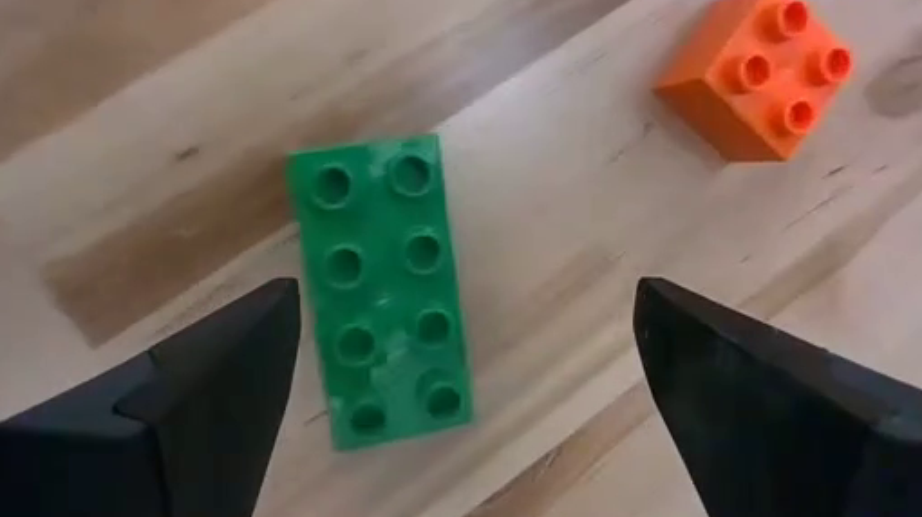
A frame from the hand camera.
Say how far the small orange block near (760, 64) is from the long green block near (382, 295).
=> 10 centimetres
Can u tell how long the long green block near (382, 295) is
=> 6 centimetres
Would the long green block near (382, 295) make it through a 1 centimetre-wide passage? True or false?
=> false
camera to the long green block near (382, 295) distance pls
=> 12 centimetres
